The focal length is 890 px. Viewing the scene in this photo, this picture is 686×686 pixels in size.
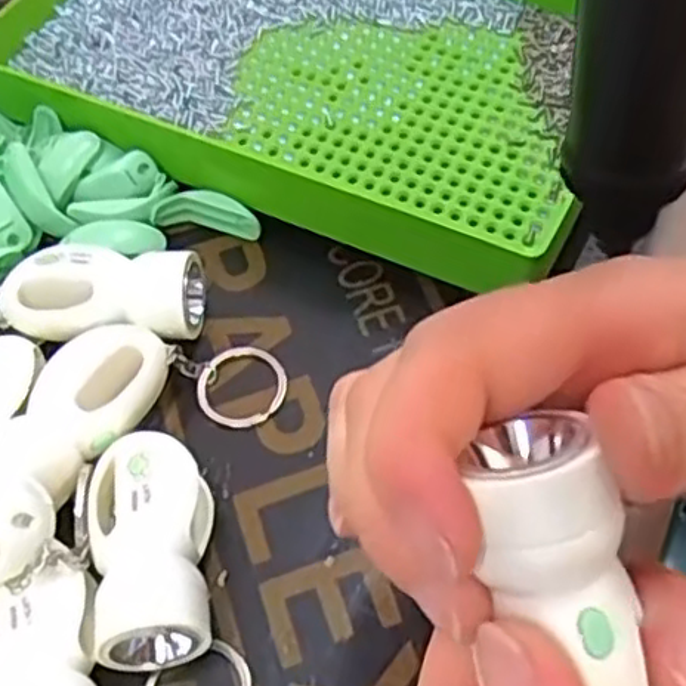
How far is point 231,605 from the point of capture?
262mm

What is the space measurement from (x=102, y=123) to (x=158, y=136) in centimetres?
2.6

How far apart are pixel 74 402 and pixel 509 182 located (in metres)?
0.170

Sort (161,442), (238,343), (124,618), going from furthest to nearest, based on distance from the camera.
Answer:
(238,343)
(161,442)
(124,618)

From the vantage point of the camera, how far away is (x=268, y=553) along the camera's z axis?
26.9 cm

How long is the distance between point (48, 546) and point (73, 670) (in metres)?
0.033

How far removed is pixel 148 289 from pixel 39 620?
0.360 ft

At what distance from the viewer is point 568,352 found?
0.492 ft

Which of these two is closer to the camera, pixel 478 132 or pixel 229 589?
pixel 229 589

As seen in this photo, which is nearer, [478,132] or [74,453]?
[74,453]

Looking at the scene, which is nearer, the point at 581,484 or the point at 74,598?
the point at 581,484

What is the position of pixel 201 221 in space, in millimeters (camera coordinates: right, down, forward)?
(-53, -46, 338)

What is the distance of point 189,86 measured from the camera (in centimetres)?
35.3

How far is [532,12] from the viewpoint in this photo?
364 millimetres

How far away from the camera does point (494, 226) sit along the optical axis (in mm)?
315

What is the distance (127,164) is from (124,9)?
0.294 ft

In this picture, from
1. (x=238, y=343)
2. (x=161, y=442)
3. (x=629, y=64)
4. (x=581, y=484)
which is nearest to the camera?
(x=581, y=484)

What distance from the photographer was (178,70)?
35.5 cm

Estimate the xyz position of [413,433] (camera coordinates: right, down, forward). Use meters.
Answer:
(0.011, 0.014, 0.139)

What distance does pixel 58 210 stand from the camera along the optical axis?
0.330m

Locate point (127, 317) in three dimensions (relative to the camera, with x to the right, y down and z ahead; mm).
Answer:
(-71, -9, 296)

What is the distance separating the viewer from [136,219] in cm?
33.3

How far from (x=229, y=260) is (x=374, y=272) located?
5.5cm
